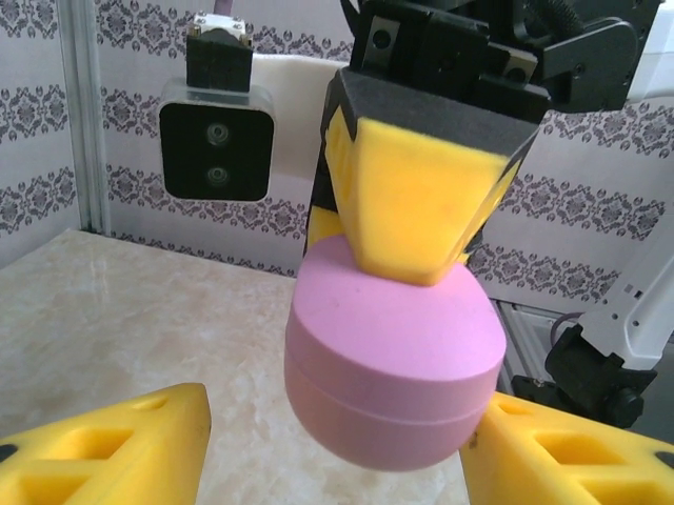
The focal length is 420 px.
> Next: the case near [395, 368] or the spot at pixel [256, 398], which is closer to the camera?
The case near [395, 368].
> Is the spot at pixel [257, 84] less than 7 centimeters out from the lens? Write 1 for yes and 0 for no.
0
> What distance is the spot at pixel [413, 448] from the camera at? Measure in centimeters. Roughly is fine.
7 centimeters.
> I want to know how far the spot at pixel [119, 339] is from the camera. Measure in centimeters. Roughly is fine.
51 centimeters.
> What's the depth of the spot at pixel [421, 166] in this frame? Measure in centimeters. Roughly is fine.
9 centimeters.
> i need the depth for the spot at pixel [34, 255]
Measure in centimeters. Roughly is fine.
64 centimeters.
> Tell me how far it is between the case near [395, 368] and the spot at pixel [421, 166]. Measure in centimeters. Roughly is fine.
5 centimeters.
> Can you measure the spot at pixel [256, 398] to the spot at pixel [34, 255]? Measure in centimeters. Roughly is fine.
44 centimeters.
